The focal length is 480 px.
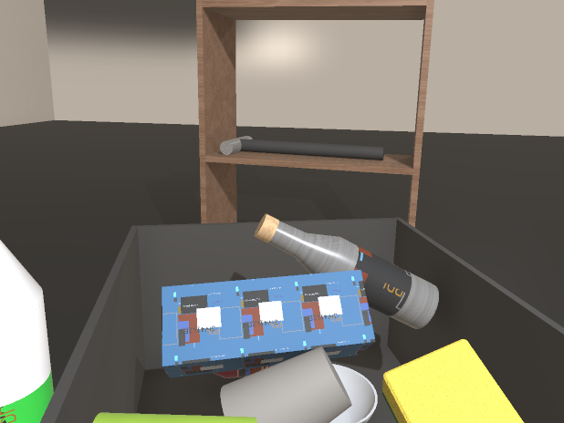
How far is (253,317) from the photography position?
46.6cm

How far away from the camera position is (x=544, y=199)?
6.180 feet

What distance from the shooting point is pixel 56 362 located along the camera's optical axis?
74.7 centimetres

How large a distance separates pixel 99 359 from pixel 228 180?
64.7 centimetres

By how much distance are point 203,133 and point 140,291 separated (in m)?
0.334

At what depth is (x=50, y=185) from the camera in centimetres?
196.5

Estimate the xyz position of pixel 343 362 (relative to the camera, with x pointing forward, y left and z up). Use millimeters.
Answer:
(745, -95, -233)

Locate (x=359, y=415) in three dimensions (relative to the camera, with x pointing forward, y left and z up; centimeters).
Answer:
(60.8, -9.7, -25.6)

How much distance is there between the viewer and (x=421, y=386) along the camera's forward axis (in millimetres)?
361

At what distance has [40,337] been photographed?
0.430 meters

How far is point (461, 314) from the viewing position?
0.559 meters

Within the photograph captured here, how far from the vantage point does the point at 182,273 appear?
0.705 metres

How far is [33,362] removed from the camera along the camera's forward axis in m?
0.423

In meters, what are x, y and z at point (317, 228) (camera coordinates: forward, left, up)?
(0.721, -0.053, -0.025)

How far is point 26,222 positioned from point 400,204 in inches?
48.37

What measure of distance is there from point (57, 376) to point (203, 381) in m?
0.213
